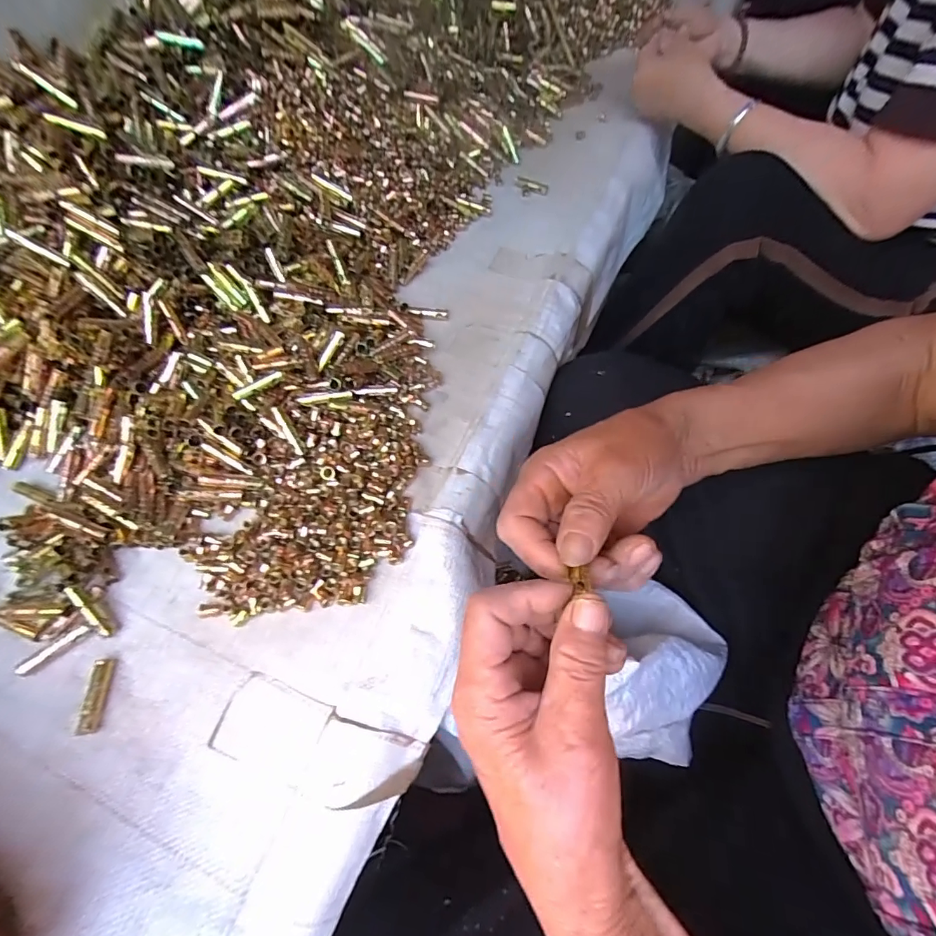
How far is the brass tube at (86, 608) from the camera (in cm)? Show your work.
Edges: (71, 585), (111, 635)
True size ≈ 4.0 cm
Size in pixels = sqrt((111 - 71)^2 + (635 - 585)^2) = 64 px
Focal length ≈ 460 px
Distance = focal length * true size / size in pixels = 460 * 4.0 / 64 = 28.8 cm
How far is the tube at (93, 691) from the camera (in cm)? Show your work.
Edges: (105, 657), (85, 735)
True size ≈ 4.7 cm
Size in pixels = sqrt((105 - 85)^2 + (735 - 657)^2) = 81 px
Distance = focal length * true size / size in pixels = 460 * 4.7 / 81 = 26.7 cm
